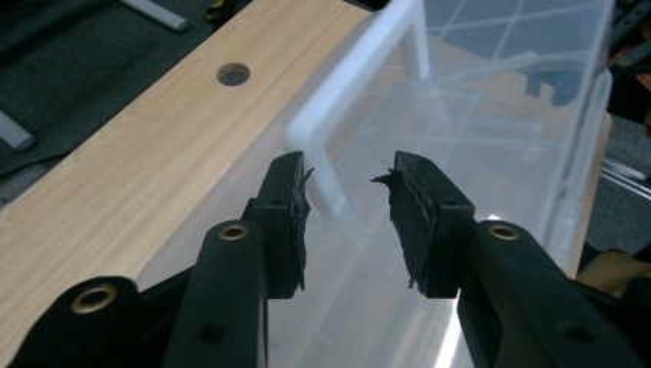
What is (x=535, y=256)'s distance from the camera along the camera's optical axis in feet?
0.216

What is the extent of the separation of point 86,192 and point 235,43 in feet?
1.003

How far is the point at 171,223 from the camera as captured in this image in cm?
38.5

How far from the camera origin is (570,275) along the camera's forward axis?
1.216 ft

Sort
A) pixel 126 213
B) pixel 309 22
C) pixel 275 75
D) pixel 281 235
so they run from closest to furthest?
pixel 281 235, pixel 126 213, pixel 275 75, pixel 309 22

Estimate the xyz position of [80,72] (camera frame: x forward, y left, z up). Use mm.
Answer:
(1354, 1004, 457)

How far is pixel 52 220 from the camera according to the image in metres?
0.381

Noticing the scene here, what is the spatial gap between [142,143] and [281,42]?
0.265 m

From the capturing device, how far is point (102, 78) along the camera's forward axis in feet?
4.414

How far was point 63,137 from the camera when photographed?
1.205 m

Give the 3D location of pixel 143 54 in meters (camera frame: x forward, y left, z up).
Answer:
(1.421, 0.782, 0.558)

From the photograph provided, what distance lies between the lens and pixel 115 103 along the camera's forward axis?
4.234 feet

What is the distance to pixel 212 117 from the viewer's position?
0.459m

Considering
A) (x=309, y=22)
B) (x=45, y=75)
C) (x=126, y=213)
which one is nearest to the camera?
(x=126, y=213)

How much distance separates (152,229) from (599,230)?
4.316 ft

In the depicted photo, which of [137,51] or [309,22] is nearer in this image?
[309,22]

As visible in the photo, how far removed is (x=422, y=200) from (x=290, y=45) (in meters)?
0.509

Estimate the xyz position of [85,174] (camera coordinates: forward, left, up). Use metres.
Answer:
(0.410, 0.298, 0.013)

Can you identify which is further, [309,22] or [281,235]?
[309,22]

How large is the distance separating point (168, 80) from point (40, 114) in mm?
1140

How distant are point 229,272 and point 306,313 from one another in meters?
0.302

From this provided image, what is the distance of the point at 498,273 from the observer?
0.062 m

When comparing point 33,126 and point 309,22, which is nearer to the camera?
point 309,22
